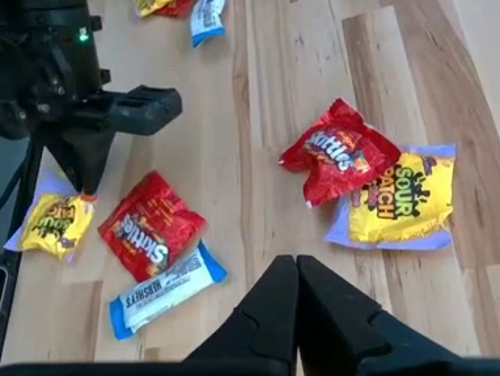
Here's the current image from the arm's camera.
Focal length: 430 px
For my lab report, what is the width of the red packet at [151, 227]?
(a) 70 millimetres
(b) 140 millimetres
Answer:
(a)
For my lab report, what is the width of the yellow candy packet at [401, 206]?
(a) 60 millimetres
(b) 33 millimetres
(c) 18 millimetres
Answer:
(a)
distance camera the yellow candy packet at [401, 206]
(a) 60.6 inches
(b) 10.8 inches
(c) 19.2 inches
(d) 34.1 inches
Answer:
(b)
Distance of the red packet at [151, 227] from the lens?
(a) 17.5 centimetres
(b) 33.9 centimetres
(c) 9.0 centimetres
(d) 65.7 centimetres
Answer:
(b)
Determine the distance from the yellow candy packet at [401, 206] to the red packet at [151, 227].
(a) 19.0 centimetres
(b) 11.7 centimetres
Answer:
(a)
